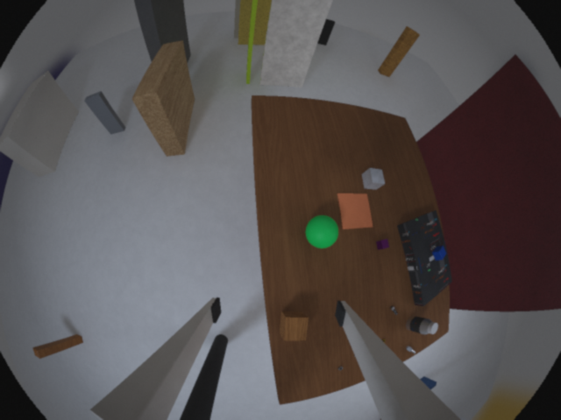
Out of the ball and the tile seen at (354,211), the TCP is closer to the ball.
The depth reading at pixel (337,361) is 34.1cm.
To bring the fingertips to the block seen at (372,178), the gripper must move 22.5cm right, 12.4cm up and 31.3cm forward.
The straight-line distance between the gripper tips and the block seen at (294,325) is 22.5cm.
